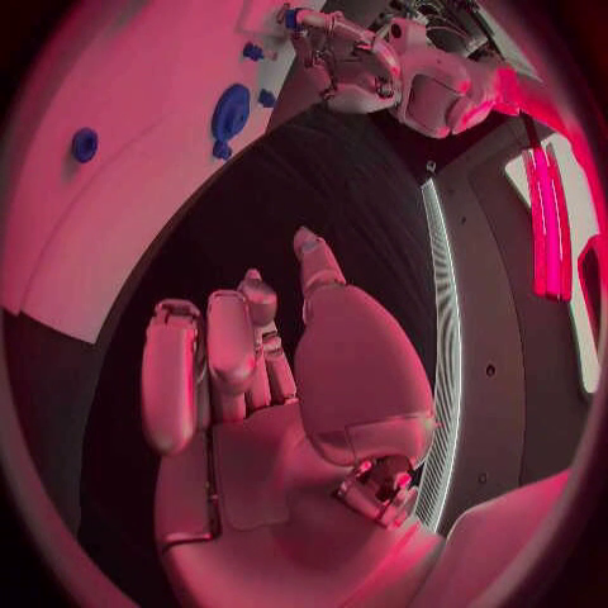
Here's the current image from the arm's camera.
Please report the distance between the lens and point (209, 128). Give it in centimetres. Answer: 13.7
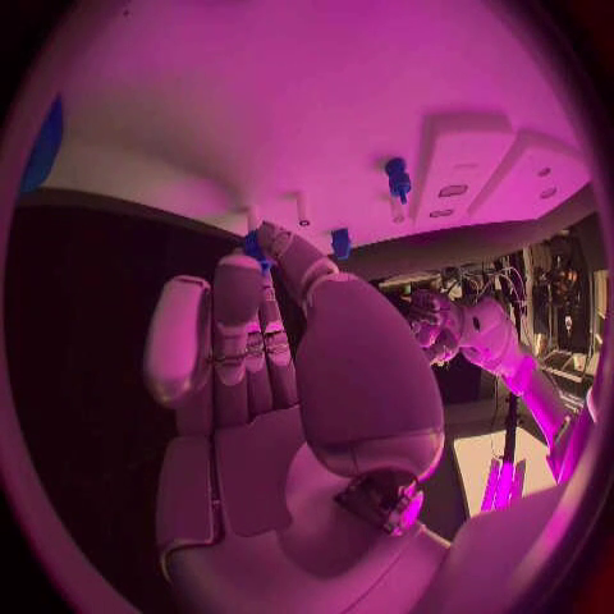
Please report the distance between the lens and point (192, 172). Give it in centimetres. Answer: 7.1
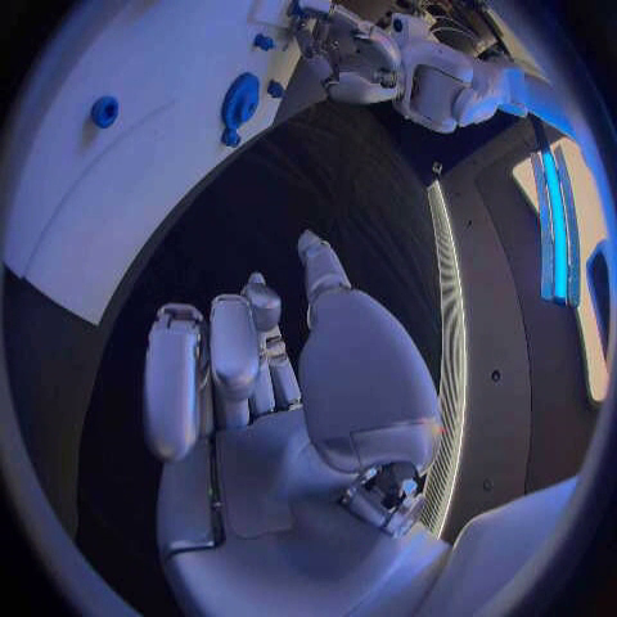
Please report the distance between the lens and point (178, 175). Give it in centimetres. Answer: 13.6
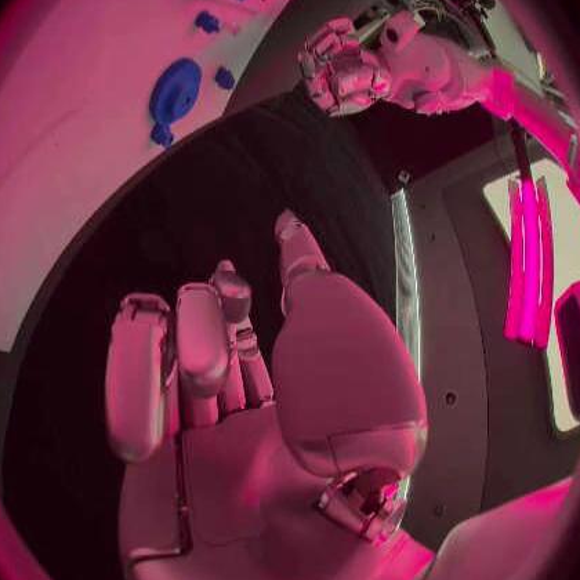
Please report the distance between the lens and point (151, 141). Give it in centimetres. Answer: 14.6
